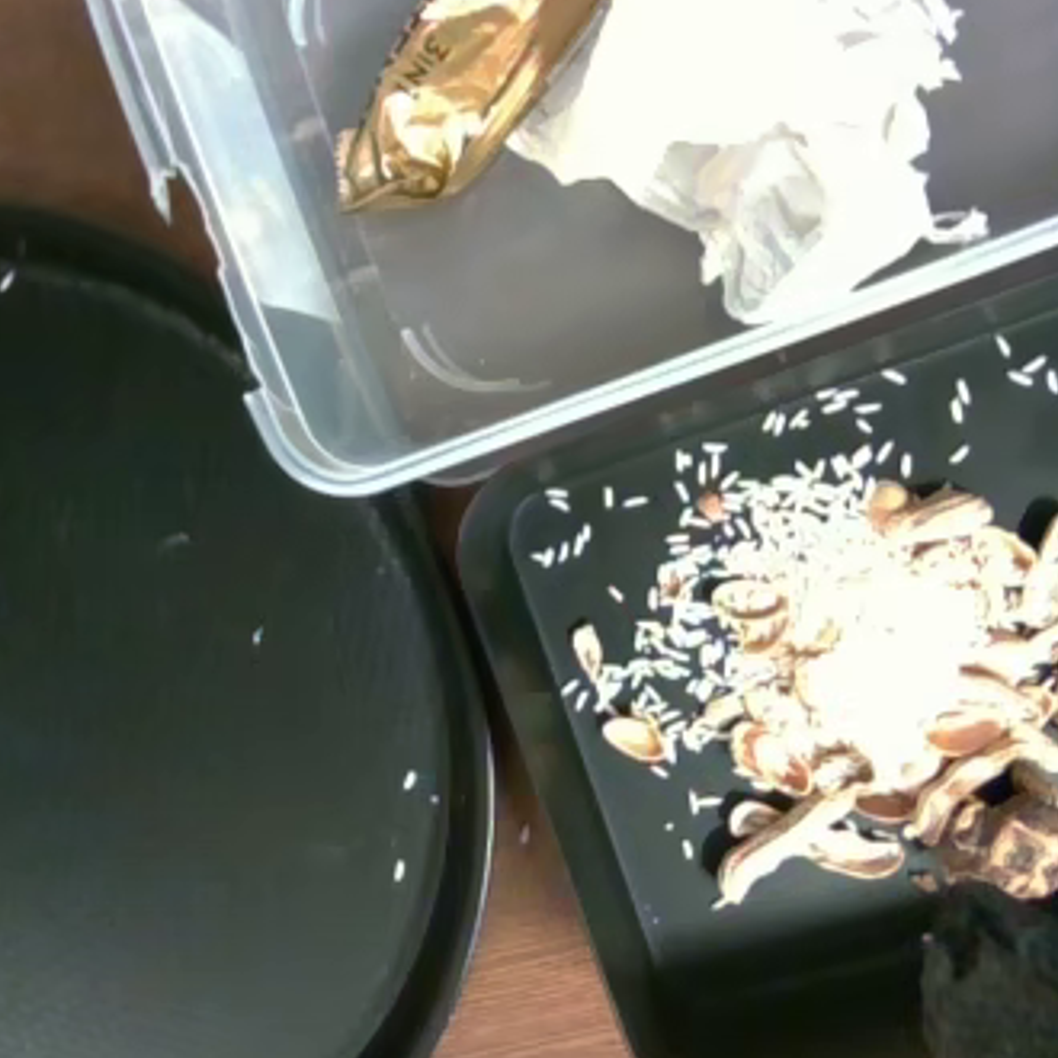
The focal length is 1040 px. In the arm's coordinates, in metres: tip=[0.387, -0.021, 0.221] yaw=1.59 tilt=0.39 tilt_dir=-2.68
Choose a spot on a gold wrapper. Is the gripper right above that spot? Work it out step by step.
Gold wrapper: pixel (495, 27)
Spot straight below the gripper: (561, 609)
Error right in the image ≈ -0.018 m
Error up in the image ≈ 0.161 m
Image right, in the arm's axes = (cos(yaw), sin(yaw)) = (cos(1.59), sin(1.59)) = (-0.019, 1.000)
Image up, in the arm's axes = (-sin(yaw), cos(yaw)) = (-1.000, -0.019)
Move = error right × image right + error up × image up = -0.018 × (-0.019, 1.000) + 0.161 × (-1.000, -0.019) = (-0.161, -0.021) m
New position = tip + move = (0.387, -0.021) + (-0.161, -0.021) = (0.226, -0.042) m
Length of the move = √((-0.161)² + (-0.021)²) = 0.162 m
Lined up (within 0.02 m)? 0.162 ≥ 0.02, so no
